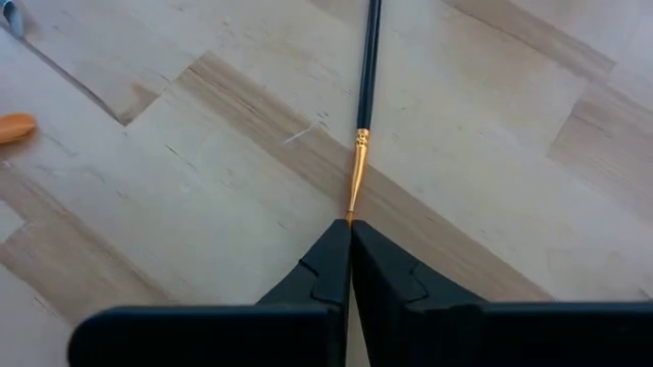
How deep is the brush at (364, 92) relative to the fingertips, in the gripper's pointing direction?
Around 3.6cm forward.
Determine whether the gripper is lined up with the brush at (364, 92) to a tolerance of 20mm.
No.
